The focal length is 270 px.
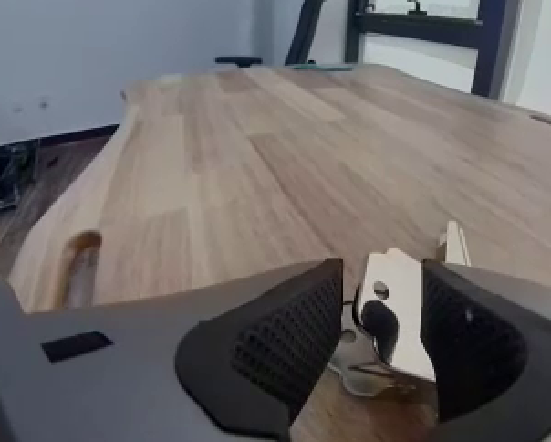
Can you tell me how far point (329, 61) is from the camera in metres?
1.341

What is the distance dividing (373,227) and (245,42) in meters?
1.956

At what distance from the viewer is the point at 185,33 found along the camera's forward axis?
1.786 m

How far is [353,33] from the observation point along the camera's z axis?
1241mm

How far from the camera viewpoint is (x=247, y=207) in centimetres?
23.1

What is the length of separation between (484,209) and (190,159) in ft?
0.955

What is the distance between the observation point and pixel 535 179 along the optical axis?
205 millimetres

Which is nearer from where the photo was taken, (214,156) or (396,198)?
(396,198)

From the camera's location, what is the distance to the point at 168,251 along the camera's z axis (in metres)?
0.200

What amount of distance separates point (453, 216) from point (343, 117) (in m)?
0.247

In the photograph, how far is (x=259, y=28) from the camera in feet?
5.442

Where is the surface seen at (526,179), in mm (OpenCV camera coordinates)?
(255, -25, 208)

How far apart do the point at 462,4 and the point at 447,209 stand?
99.5cm

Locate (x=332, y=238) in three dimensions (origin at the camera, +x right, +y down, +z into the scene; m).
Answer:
(0.039, 0.013, 0.194)

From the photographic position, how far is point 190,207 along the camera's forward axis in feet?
0.776

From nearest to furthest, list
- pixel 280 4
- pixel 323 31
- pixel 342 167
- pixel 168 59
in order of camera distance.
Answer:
pixel 342 167 → pixel 323 31 → pixel 280 4 → pixel 168 59

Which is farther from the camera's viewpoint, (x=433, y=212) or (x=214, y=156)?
(x=214, y=156)

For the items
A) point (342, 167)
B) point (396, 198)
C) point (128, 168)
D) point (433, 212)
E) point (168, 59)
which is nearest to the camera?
point (433, 212)

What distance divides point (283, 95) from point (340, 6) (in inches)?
44.60

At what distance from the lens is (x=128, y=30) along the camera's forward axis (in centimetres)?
167.9

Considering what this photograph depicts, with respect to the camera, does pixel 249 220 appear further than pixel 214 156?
No

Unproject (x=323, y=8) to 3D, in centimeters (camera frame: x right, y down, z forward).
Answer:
(17.8, -107.4, 113.1)

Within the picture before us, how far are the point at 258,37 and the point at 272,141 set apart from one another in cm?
179.5
